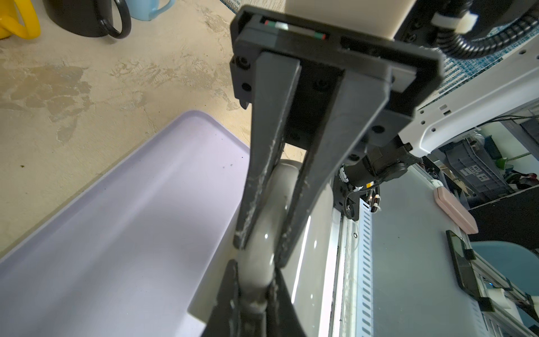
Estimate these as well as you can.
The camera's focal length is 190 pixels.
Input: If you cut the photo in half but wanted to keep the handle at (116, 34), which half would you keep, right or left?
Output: left
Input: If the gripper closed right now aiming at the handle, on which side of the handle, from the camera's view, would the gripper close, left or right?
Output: right
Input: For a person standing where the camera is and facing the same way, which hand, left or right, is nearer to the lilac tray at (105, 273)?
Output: left
